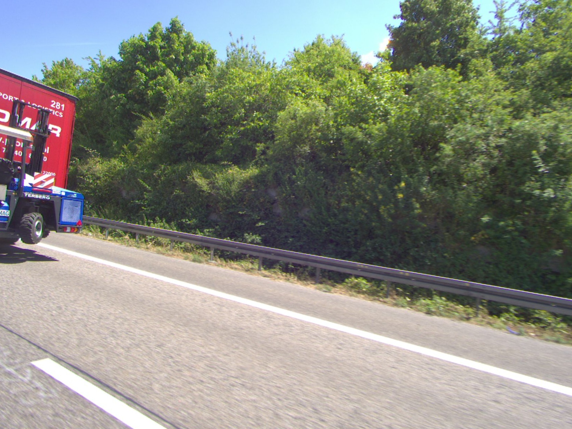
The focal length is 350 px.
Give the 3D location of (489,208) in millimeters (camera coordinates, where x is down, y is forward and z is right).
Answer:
(-174, 10946, 6194)

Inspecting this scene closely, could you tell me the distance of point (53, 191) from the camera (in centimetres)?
680

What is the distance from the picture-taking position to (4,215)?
6082 mm

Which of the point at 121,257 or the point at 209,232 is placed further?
the point at 209,232

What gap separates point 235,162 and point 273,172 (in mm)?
4940

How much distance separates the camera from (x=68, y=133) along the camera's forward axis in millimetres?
7645

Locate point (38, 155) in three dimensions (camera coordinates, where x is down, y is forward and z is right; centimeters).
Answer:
(-125, 758, -542)

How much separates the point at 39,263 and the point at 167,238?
5163 millimetres

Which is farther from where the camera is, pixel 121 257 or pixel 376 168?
pixel 376 168

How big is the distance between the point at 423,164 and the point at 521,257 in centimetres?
391

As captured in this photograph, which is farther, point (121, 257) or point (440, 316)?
point (121, 257)

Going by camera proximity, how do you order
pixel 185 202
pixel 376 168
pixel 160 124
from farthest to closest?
pixel 160 124 > pixel 185 202 > pixel 376 168

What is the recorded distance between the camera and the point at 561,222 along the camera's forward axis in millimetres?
9867

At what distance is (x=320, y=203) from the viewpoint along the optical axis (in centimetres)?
1318

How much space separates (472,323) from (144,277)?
7.03 m

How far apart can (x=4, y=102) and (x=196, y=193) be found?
31.2 ft

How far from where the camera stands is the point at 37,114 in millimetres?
6990

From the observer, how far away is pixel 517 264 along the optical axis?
983cm

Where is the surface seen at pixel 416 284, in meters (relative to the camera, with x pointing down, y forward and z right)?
(1.61, 8.41, 3.08)

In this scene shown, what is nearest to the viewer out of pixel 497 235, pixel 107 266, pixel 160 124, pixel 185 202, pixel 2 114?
pixel 2 114

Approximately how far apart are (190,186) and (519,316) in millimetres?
13399

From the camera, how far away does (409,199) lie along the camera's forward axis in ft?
38.4

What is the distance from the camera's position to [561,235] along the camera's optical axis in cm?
936
